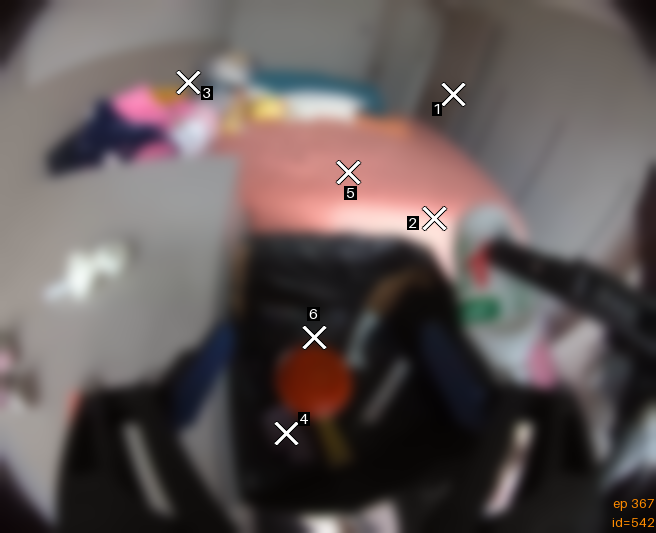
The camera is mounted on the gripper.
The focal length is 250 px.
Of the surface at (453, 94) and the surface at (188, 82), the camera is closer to the surface at (188, 82).
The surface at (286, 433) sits 34.4 centimetres from the camera.
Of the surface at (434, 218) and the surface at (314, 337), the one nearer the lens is the surface at (314, 337).
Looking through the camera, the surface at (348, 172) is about 97.5 centimetres away.
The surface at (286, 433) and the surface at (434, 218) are 87.7 centimetres apart.
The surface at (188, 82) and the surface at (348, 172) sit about 115.2 centimetres from each other.
